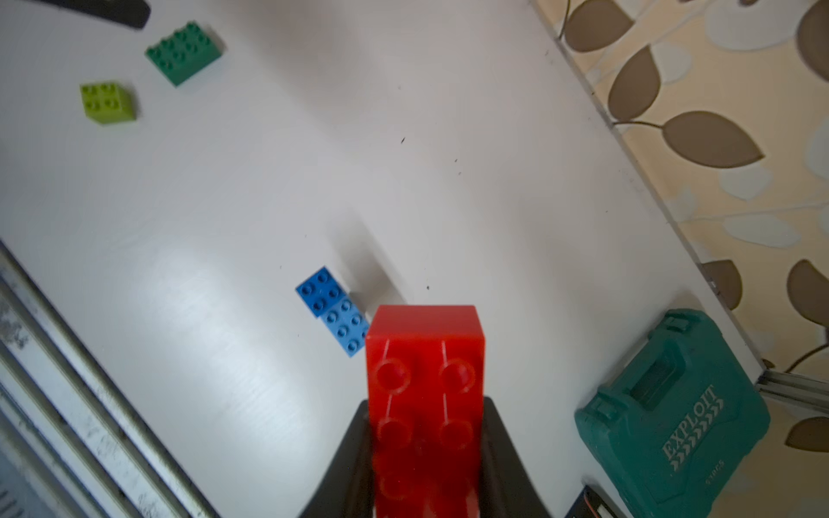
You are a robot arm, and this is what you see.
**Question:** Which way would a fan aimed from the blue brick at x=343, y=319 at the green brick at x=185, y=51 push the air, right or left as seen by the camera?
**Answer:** left

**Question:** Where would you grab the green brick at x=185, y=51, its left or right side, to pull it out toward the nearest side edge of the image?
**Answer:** left

